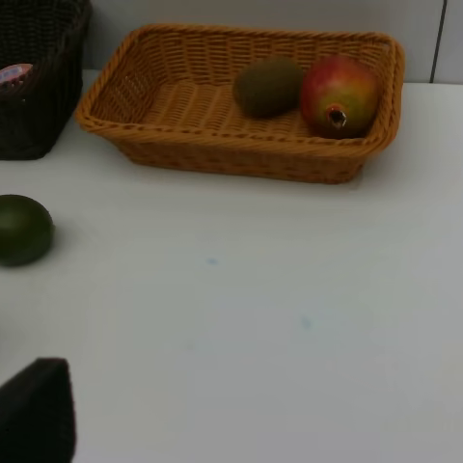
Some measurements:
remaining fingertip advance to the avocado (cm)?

35.0 centimeters.

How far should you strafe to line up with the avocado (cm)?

Left by 20.8 centimeters.

